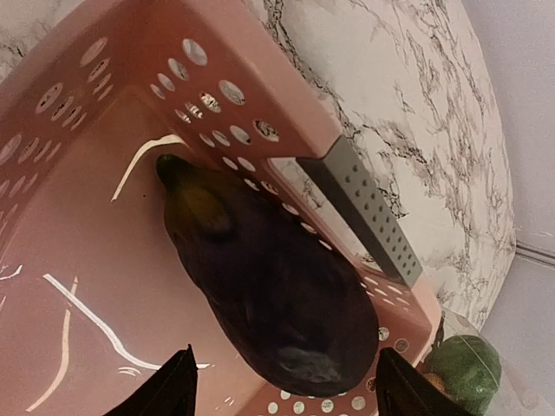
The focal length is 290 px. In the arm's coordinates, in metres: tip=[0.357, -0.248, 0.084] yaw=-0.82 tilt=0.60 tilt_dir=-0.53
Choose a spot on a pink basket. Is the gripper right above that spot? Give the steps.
Pink basket: pixel (99, 305)
Going straight down, the gripper lands at: (259, 338)
Error right in the picture ~ -0.062 m
Error up in the picture ~ 0.001 m
Picture right, in the arm's axes = (cos(yaw), sin(yaw)) = (cos(-0.82), sin(-0.82)) = (0.682, -0.731)
Picture up, in the arm's axes = (-sin(yaw), cos(yaw)) = (0.731, 0.682)
Move = error right * picture right + error up * picture up = -0.062 * (0.682, -0.731) + 0.001 * (0.731, 0.682) = (-0.042, 0.046) m
Target = tip + move = (0.357, -0.248) + (-0.042, 0.046) = (0.315, -0.202) m
Length of the move = sqrt((-0.042)**2 + 0.046**2) = 0.062 m
Lined up (within 0.02 m)? 0.062 >= 0.02, so no
